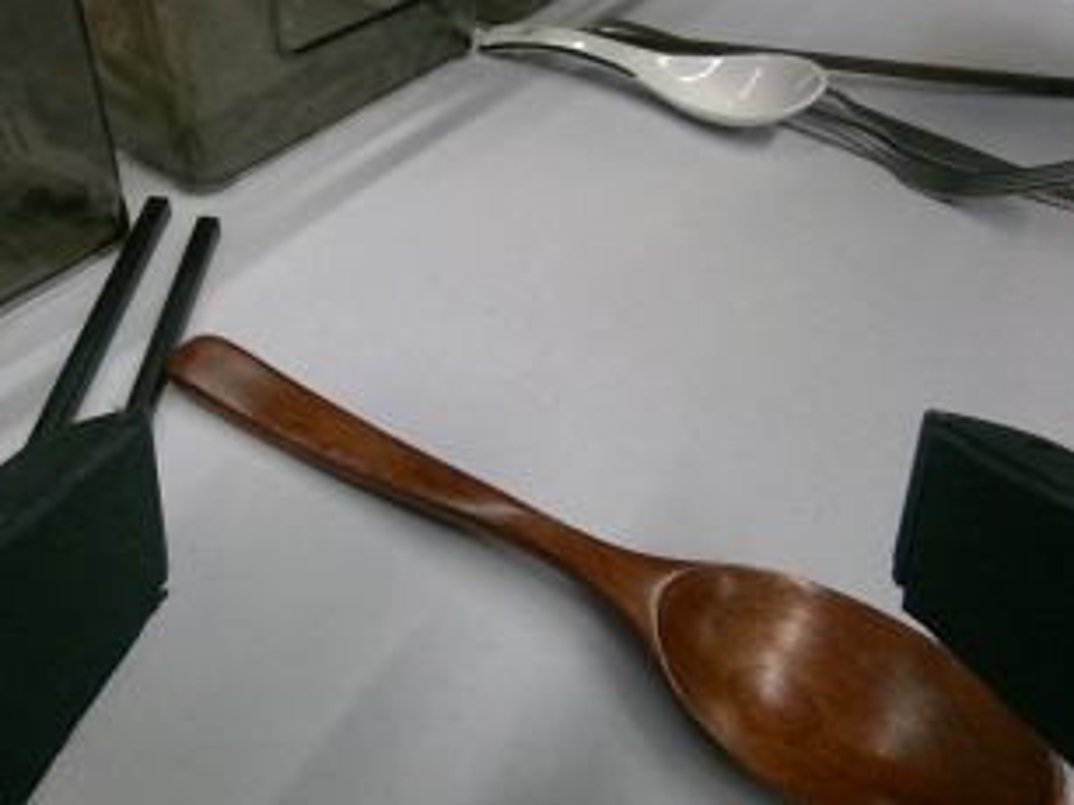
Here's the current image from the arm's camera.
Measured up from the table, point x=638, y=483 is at 0.0 cm.
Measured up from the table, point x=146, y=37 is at 4.5 cm.
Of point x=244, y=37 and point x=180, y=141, point x=244, y=37 is higher.
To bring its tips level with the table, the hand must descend 4.9 cm.
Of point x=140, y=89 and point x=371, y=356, point x=140, y=89 is higher.
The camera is 13.5 cm above the table.
